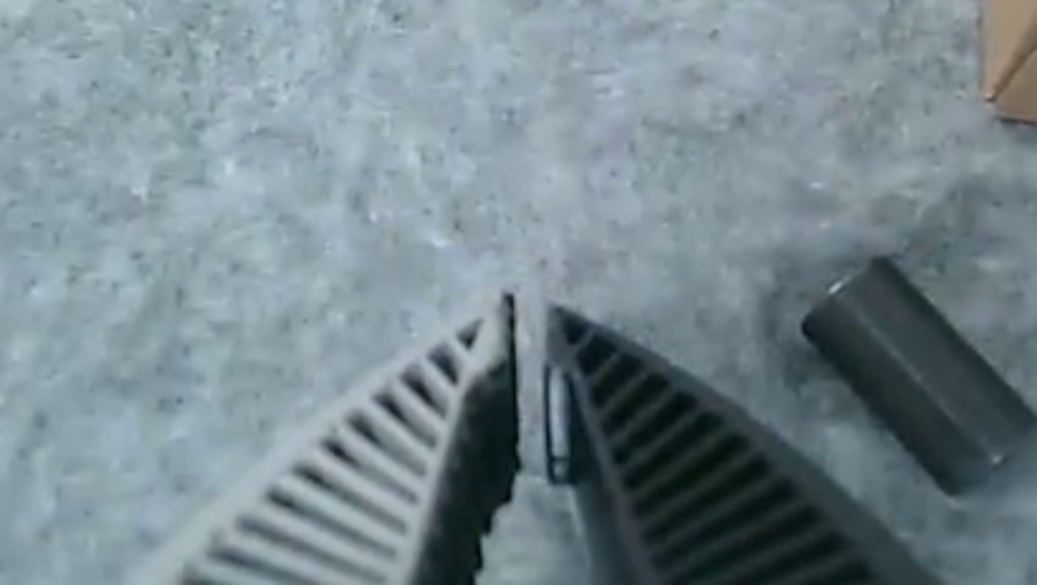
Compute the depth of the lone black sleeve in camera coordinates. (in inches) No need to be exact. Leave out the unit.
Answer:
6
